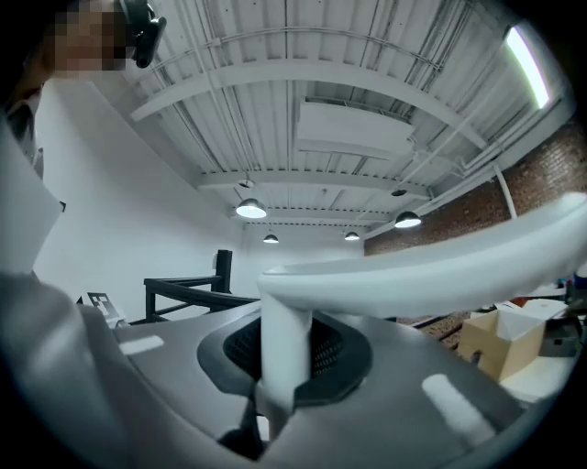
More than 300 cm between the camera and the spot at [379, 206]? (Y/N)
Y
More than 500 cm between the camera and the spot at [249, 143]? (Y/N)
N
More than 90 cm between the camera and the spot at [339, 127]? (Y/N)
Y
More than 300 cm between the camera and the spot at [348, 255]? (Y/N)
Y
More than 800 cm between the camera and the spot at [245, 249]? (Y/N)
N
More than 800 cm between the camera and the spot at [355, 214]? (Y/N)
N
